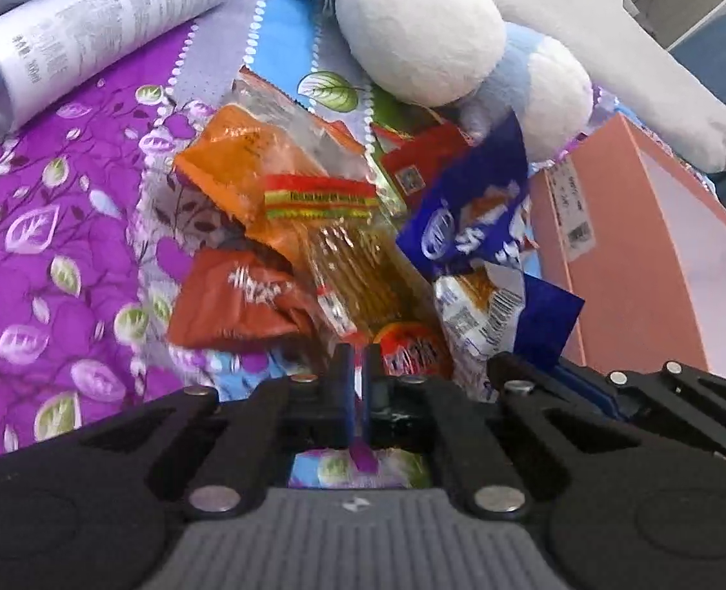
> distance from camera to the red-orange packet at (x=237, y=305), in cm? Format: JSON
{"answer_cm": 21.5}
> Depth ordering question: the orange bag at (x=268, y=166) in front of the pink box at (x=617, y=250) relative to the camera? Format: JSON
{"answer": true}
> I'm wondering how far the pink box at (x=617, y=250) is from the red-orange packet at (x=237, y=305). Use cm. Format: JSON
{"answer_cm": 24.9}
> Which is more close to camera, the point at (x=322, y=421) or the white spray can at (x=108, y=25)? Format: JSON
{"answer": "point at (x=322, y=421)"}
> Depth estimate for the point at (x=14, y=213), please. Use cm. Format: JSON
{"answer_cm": 17.4}
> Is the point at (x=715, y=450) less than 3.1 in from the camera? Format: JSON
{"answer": false}
